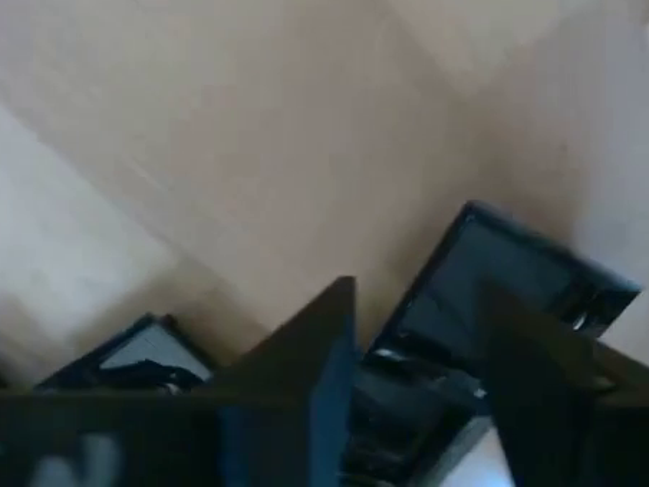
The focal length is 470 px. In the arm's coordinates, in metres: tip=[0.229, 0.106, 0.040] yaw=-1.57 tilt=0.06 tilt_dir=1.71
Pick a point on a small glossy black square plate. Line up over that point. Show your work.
Small glossy black square plate: pixel (498, 308)
Where the gripper would land: (415, 285)
Error right in the picture ≈ 0.015 m
Error up in the picture ≈ 0.010 m, ignoring height (the point only appears below the landing spot because of the viewpoint)
Picture right, in the arm's axes = (cos(yaw), sin(yaw)) = (cos(-1.57), sin(-1.57)) = (0.001, -1.000)
Picture up, in the arm's axes = (-sin(yaw), cos(yaw)) = (1.000, 0.001)
Move = error right × picture right + error up × picture up = 0.015 × (0.001, -1.000) + 0.010 × (1.000, 0.001) = (0.010, -0.015) m
Target = tip + move = (0.229, 0.106) + (0.010, -0.015) = (0.239, 0.091) m
Distance to move = √(0.010² + (-0.015)²) = 0.018 m
Lined up already (within 0.02 m)? 0.018 < 0.02, so yes
